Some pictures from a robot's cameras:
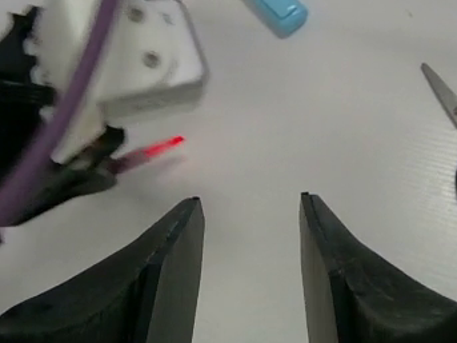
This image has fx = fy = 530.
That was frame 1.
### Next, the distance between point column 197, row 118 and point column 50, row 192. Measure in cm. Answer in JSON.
{"value_cm": 13.9}

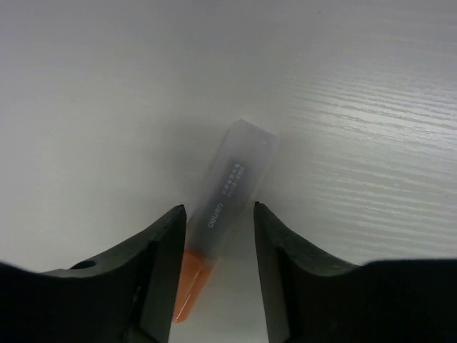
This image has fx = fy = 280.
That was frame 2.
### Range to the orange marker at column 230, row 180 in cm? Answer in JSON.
{"value_cm": 14.8}

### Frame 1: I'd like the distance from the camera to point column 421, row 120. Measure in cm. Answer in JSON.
{"value_cm": 31.2}

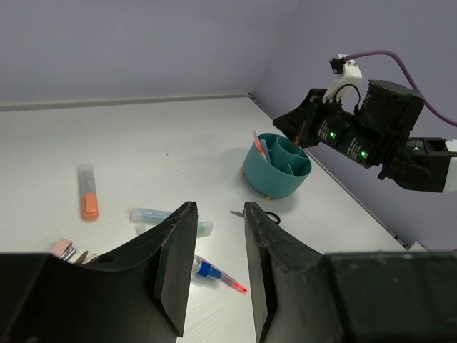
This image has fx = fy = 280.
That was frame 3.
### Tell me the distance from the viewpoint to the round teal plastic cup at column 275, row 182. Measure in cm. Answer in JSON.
{"value_cm": 61.9}

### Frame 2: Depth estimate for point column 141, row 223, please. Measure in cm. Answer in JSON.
{"value_cm": 16.4}

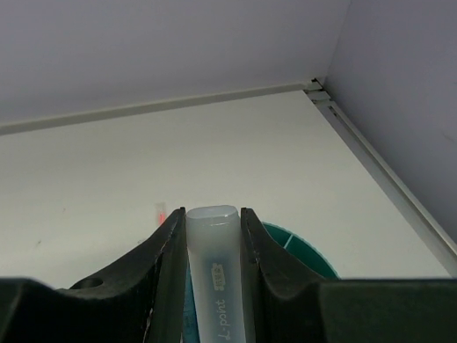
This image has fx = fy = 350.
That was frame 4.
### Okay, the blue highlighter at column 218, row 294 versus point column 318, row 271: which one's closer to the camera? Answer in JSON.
{"value": "blue highlighter at column 218, row 294"}

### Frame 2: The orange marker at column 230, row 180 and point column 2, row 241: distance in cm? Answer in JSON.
{"value_cm": 16.6}

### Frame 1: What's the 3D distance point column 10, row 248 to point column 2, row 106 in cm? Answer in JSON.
{"value_cm": 19.2}

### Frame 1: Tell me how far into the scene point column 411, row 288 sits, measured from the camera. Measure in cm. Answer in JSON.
{"value_cm": 8.2}

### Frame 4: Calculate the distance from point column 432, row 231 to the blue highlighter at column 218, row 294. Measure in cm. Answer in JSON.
{"value_cm": 38.2}

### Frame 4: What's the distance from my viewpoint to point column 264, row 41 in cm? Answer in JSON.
{"value_cm": 54.2}

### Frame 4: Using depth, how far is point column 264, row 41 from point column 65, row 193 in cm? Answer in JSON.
{"value_cm": 36.3}

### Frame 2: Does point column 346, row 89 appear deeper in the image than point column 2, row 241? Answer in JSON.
{"value": false}

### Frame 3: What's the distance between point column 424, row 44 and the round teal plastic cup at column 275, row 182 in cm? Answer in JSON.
{"value_cm": 49.9}

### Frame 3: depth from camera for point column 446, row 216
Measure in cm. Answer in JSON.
{"value_cm": 71.5}

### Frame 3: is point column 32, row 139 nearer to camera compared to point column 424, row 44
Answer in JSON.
{"value": true}

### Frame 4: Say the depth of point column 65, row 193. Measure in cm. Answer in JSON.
{"value_cm": 39.9}

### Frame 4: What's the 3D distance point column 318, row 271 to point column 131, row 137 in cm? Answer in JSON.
{"value_cm": 31.3}

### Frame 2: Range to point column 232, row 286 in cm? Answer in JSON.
{"value_cm": 15.6}

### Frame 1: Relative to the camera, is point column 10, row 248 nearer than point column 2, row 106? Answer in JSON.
{"value": false}

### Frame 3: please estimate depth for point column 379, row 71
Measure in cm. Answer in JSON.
{"value_cm": 75.1}

